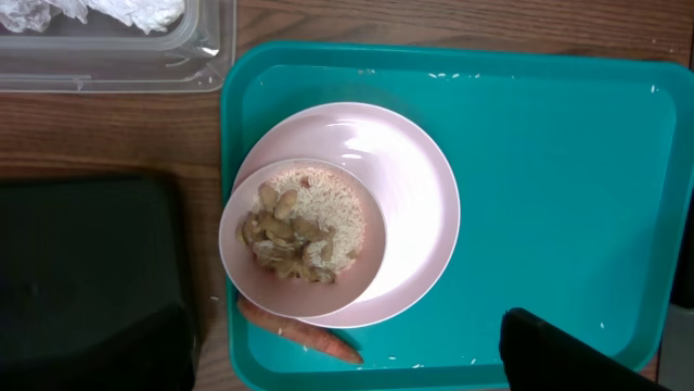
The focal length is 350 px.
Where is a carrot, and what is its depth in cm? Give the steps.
Pixel: (309, 336)
Endpoints: (238, 306), (360, 356)
Apparent size = √((360 - 238)² + (356 - 306)²) = 132 px
Physical size ≈ 11.8 cm
Depth = focal length · physical size / apparent size = 350 · 11.8 / 132 = 31.3 cm
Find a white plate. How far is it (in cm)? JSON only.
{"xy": [358, 136], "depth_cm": 28.5}
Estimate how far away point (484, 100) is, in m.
0.298
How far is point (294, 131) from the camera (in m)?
0.273
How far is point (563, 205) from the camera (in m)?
0.323
